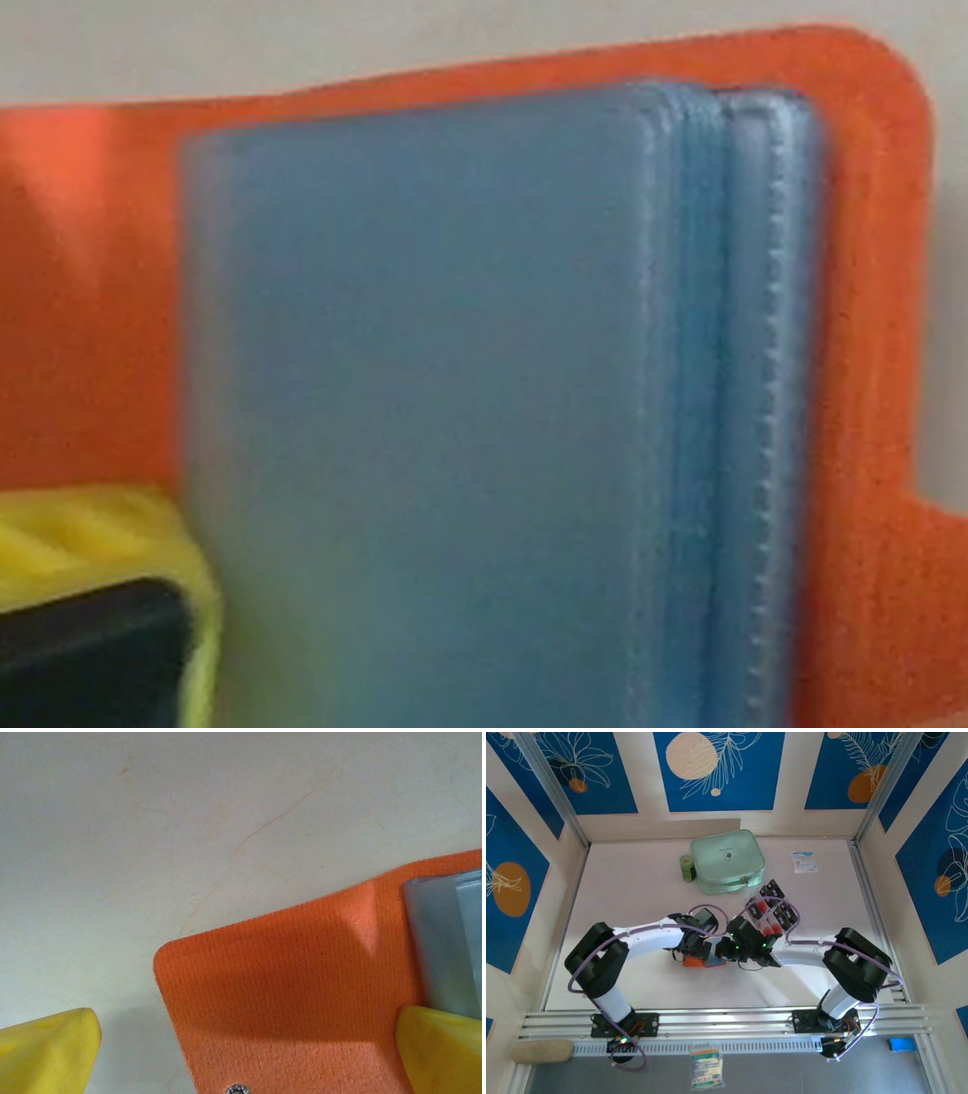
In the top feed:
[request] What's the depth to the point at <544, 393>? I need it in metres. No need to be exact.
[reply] 0.10 metres.
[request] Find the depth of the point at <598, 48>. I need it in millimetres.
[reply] 113 millimetres.
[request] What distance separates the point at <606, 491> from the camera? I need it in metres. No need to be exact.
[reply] 0.10 metres.
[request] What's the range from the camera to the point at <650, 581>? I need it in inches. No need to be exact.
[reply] 4 inches.
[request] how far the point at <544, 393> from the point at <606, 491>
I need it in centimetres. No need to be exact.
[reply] 1 centimetre.
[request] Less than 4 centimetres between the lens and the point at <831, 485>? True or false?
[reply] False.
